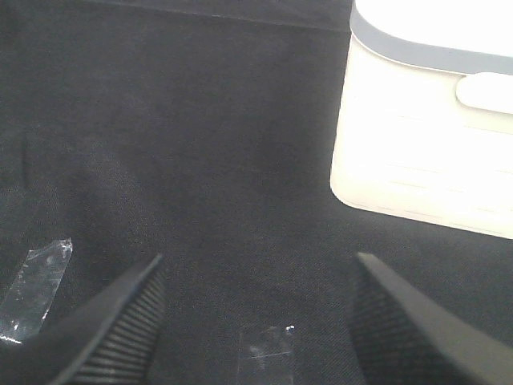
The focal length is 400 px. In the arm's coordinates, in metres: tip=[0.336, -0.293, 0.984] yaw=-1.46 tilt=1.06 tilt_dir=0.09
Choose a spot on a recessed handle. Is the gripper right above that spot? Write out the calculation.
Recessed handle: pixel (490, 91)
Going straight down, the gripper lands: below the image
Offset right in the image ≈ 0.162 m
Offset up in the image ≈ 0.165 m
Image right, in the arm's axes = (cos(yaw), sin(yaw)) = (cos(-1.46), sin(-1.46)) = (0.111, -0.994)
Image up, in the arm's axes = (-sin(yaw), cos(yaw)) = (0.994, 0.111)
Move = offset right * image right + offset up * image up = 0.162 * (0.111, -0.994) + 0.165 * (0.994, 0.111) = (0.182, -0.143) m
Target = tip + move = (0.336, -0.293) + (0.182, -0.143) = (0.518, -0.436) m
Length of the move = sqrt(0.182^2 + (-0.143)^2) = 0.231 m
Lined up (within 0.02 m)? 0.231 >= 0.02, so no
